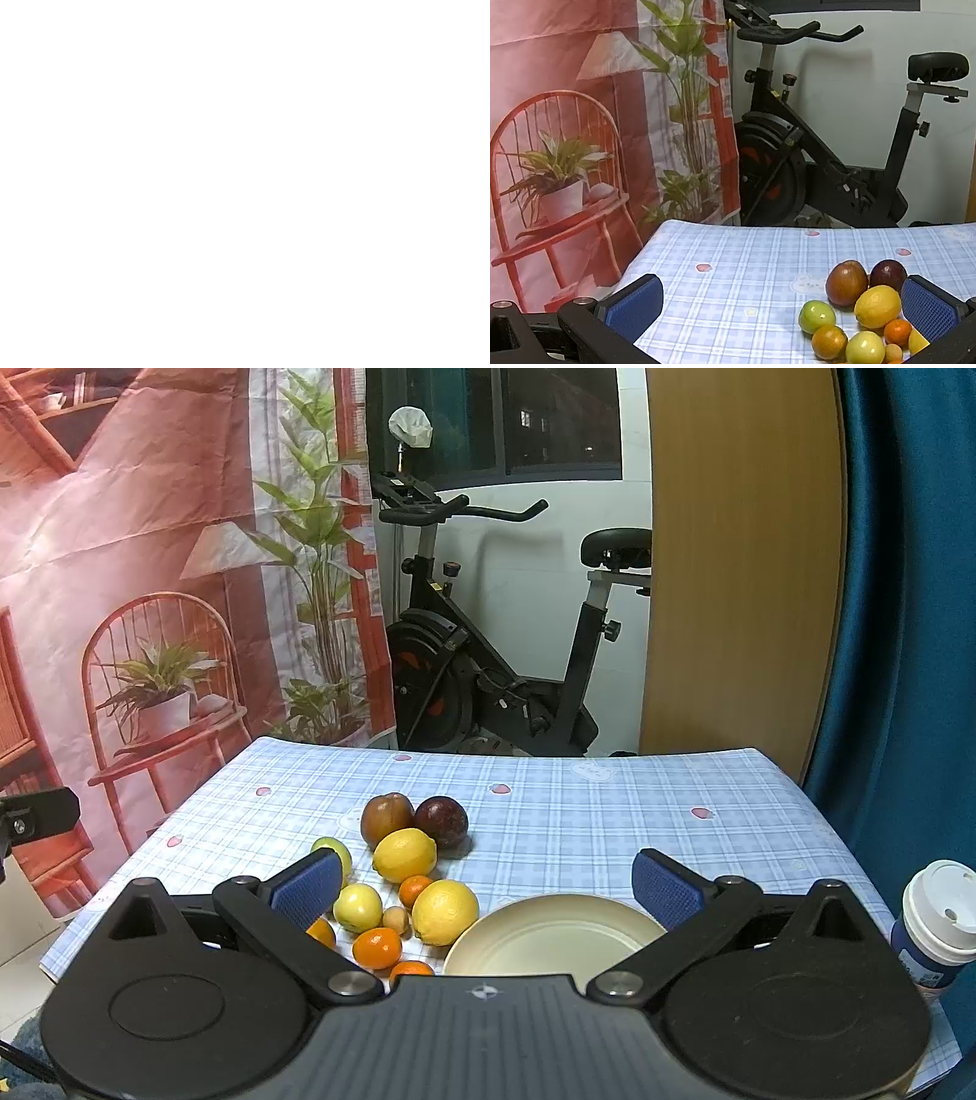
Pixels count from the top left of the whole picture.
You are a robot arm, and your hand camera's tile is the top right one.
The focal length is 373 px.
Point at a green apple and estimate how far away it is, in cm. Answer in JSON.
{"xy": [817, 316], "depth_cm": 43.1}
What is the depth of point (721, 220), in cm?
140.9
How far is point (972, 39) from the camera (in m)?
1.16
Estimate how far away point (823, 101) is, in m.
1.57
